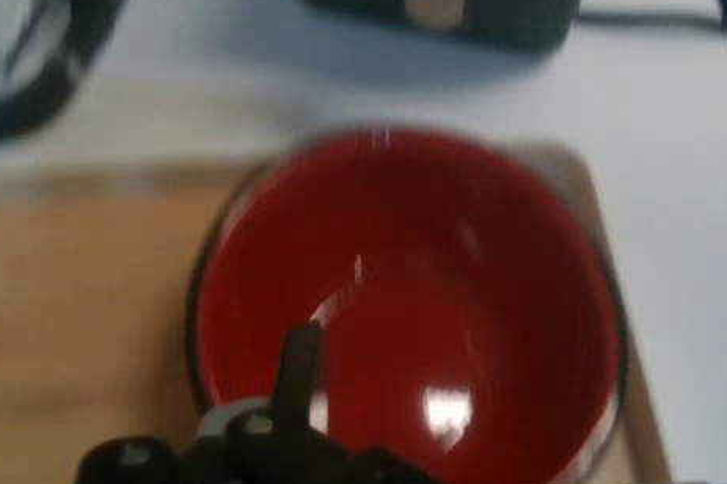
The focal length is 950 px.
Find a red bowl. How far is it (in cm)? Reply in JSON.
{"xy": [454, 285], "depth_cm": 39.3}
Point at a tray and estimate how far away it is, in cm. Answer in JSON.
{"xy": [29, 335], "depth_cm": 37.9}
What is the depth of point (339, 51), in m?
0.466
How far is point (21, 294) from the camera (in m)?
0.387
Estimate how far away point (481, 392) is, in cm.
37.2
